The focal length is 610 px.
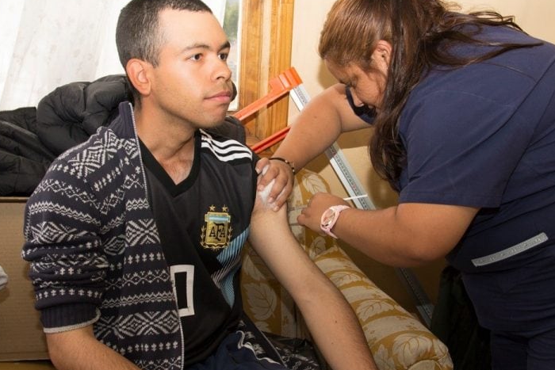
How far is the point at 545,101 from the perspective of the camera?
3.97ft

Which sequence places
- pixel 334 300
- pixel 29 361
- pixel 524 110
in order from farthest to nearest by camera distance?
pixel 29 361 > pixel 334 300 > pixel 524 110

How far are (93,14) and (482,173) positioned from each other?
1429mm

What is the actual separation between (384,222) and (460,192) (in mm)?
209

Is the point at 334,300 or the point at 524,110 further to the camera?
the point at 334,300

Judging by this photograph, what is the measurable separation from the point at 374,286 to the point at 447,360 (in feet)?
1.21

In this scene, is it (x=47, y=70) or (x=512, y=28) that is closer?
(x=512, y=28)

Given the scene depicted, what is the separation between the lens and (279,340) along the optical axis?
1842mm

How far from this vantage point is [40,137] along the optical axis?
180 centimetres

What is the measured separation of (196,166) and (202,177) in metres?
0.03

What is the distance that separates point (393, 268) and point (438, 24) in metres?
1.36

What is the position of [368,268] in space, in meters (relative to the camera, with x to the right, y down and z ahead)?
(0.37, 0.35, 2.49)

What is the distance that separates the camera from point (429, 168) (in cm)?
119

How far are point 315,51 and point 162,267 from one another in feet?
4.05

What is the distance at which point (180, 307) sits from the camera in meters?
1.36

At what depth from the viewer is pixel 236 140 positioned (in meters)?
1.64

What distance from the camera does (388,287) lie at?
254 cm

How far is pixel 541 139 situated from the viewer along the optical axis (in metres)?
1.24

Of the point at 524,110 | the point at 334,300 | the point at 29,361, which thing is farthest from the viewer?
the point at 29,361

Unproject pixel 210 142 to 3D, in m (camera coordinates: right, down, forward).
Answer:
(-0.17, -0.11, 1.50)

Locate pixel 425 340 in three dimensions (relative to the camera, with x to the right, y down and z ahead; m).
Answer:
(0.36, 0.38, 1.47)

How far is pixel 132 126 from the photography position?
4.39ft

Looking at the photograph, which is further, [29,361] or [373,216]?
[29,361]
